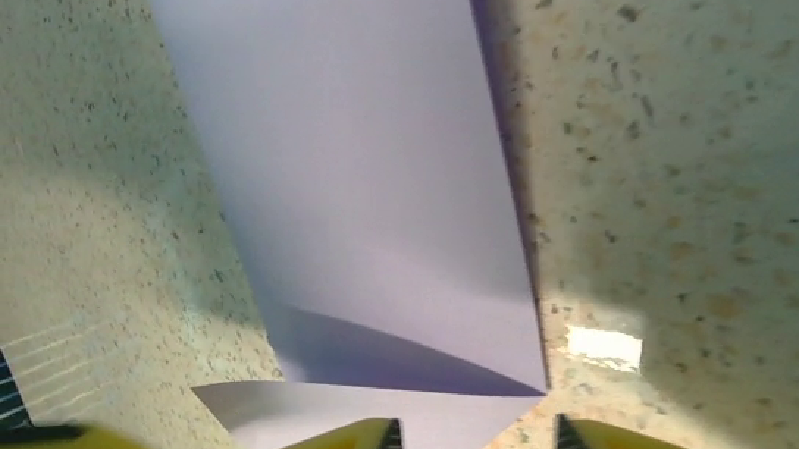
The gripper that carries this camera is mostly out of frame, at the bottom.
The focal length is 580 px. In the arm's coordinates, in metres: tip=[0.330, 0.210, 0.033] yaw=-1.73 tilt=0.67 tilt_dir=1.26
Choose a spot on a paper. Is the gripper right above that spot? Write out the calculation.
Paper: at (312, 3)
Spot straight below the gripper: (560, 373)
Error right in the image ~ -0.059 m
Error up in the image ~ 0.069 m
Image right, in the arm's axes = (cos(yaw), sin(yaw)) = (cos(-1.73), sin(-1.73)) = (-0.159, -0.987)
Image up, in the arm's axes = (-sin(yaw), cos(yaw)) = (0.987, -0.159)
Move = error right * image right + error up * image up = -0.059 * (-0.159, -0.987) + 0.069 * (0.987, -0.159) = (0.077, 0.047) m
Goal = tip + move = (0.330, 0.210) + (0.077, 0.047) = (0.407, 0.257) m
Distance to move = sqrt(0.077**2 + 0.047**2) = 0.090 m
Lined up (within 0.02 m)? 0.090 >= 0.02, so no
